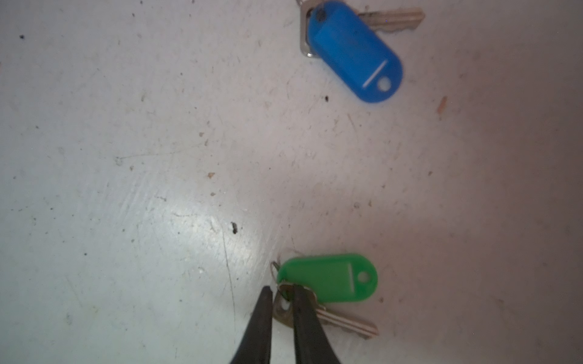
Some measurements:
Assess if the point at column 487, row 13 is at a larger distance from the camera than the worktop near column 126, row 189. True or false? -> False
What is the distance between the camera and the point at column 271, row 161 (centimetres)? Roughly is fine. Spell it out. -> Ten centimetres
the blue-tagged key near column 353, row 53 vs the point at column 160, row 181, which is further away -> The point at column 160, row 181
distance the point at column 76, row 262 and the worktop near column 126, row 189
(Unit: centimetres) Roughly is fine. Spell it out. -> Six centimetres
The green-tagged key near column 328, row 277 is less than 4 centimetres from camera, true? True or false? -> False
In this picture, how far from the camera is the point at column 478, row 104 (centimetres)? Roughly is fine. Spell it out. -> Nine centimetres
